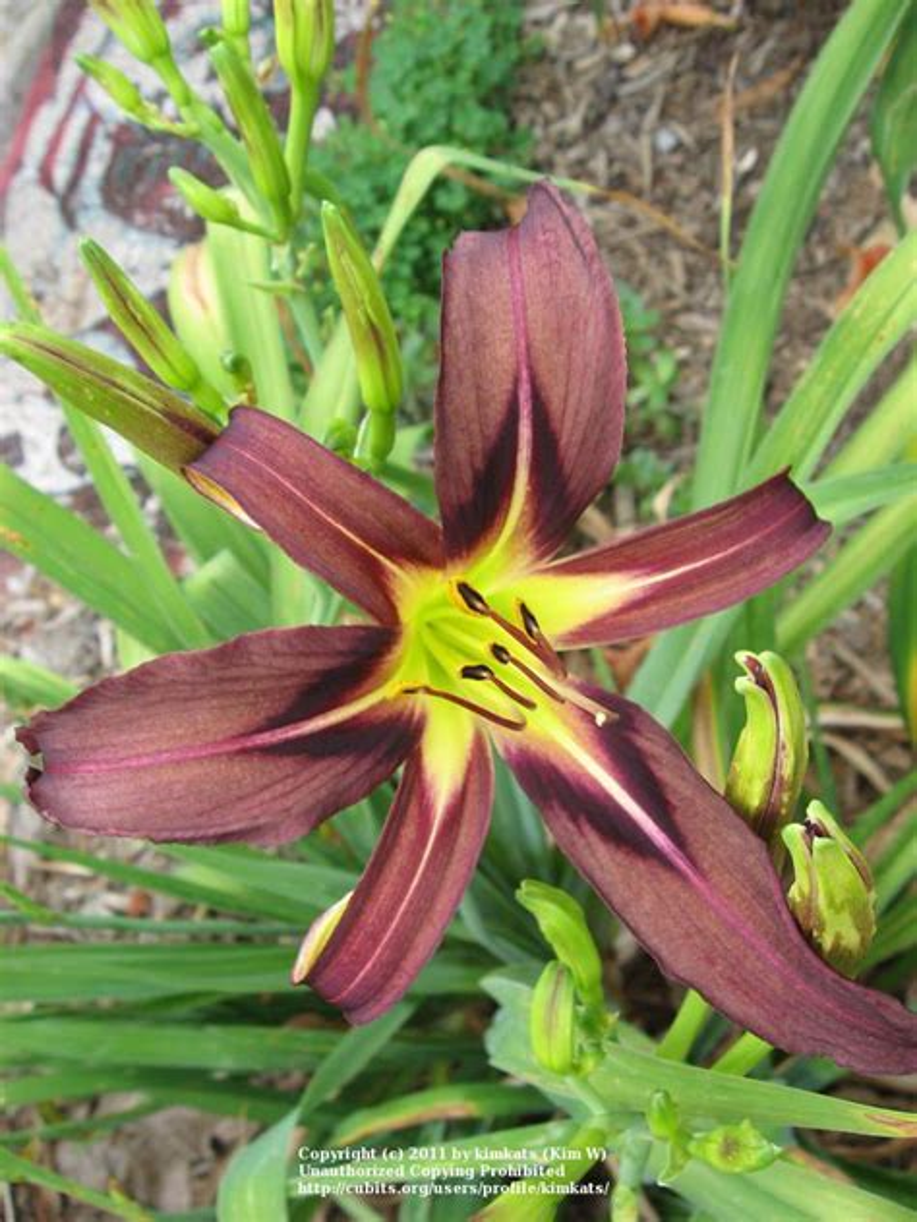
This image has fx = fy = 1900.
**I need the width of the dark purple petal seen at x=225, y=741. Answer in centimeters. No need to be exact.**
4 centimeters, roughly.

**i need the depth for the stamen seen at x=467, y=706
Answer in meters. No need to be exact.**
Depth: 0.39 meters.

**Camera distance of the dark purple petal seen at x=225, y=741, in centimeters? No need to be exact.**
The camera is 36 centimeters from the dark purple petal seen at x=225, y=741.

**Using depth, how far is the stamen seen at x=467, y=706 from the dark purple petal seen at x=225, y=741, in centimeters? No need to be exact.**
Straight line: 6 centimeters.

